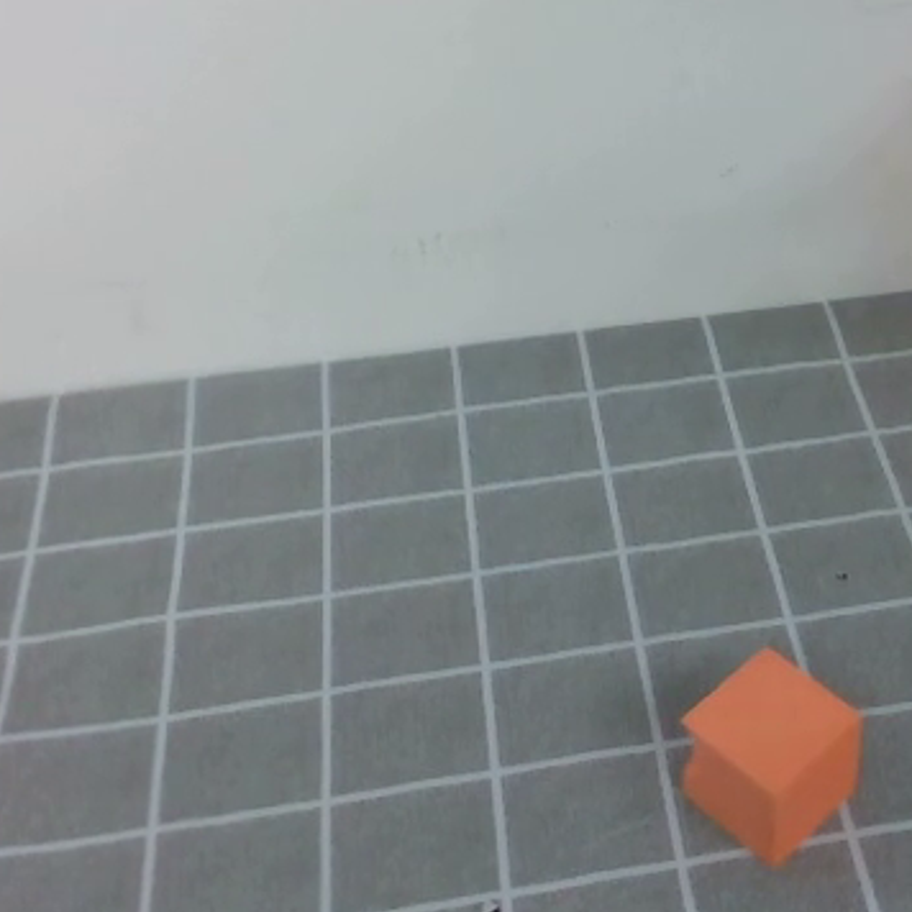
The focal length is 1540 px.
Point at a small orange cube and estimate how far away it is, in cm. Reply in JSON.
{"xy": [774, 754], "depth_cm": 42.7}
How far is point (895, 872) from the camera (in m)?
0.440
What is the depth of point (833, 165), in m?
0.593
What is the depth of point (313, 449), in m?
0.578
